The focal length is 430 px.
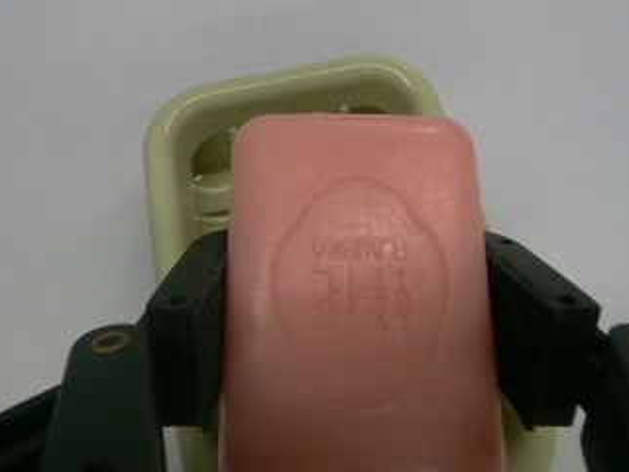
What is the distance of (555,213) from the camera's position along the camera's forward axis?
146 mm

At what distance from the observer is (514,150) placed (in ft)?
0.50

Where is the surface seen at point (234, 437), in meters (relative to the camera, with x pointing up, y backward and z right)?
(-0.036, -0.075, -0.014)

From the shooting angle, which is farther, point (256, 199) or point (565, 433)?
point (565, 433)

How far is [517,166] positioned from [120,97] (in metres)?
0.15

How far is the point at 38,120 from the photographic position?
0.15 metres

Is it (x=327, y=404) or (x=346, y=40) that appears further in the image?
(x=346, y=40)

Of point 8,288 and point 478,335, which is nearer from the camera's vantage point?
point 478,335

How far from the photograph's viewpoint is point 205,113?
0.404 ft

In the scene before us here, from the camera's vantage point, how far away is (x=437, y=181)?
84mm

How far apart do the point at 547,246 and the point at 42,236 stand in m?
0.17

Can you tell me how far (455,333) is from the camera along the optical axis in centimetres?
7.8

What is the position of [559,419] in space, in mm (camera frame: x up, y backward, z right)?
(-32, -74, 42)

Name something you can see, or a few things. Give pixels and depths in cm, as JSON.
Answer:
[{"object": "pink soap bar", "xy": [360, 295], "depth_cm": 7.8}, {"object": "pale green soap dish", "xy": [282, 97], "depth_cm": 12.6}]

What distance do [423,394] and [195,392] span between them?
0.04m

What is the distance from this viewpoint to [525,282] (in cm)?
7.6

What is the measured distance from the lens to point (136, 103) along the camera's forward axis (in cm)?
15.7

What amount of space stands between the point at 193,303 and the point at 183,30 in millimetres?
140
